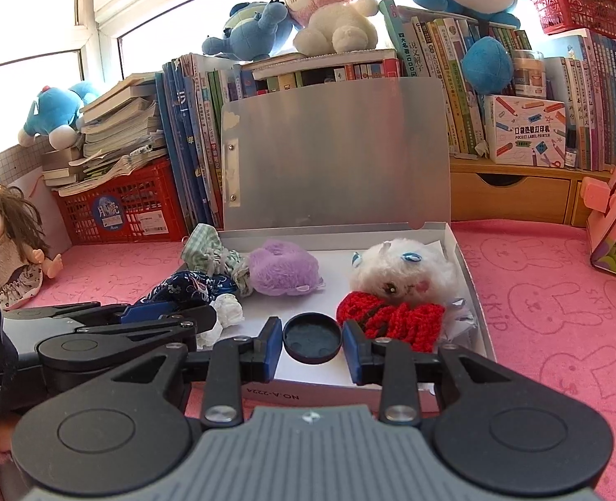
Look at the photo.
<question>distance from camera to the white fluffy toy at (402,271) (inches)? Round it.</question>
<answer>8 inches</answer>
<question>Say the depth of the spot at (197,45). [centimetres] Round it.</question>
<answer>56 centimetres</answer>
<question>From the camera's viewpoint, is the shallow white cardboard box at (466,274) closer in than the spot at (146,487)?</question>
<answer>no</answer>
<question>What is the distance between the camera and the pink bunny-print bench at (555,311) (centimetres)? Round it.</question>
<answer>22 centimetres</answer>
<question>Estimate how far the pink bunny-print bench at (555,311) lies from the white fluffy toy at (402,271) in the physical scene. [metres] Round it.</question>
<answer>0.17 metres</answer>
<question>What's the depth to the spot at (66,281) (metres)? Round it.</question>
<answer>0.41 metres</answer>
